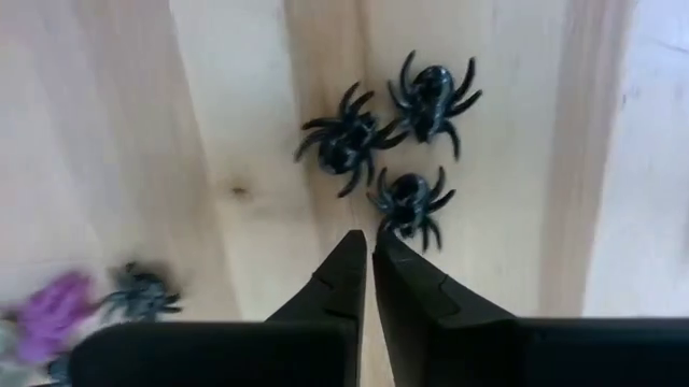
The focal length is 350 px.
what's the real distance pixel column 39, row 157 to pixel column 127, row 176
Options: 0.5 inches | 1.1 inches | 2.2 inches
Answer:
1.1 inches
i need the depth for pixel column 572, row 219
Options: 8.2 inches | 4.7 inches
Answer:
4.7 inches
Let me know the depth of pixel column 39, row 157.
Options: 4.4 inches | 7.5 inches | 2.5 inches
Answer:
4.4 inches
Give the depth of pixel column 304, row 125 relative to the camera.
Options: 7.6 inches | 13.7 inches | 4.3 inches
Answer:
4.3 inches
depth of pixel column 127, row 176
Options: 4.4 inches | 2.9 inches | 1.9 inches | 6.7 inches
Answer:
4.4 inches
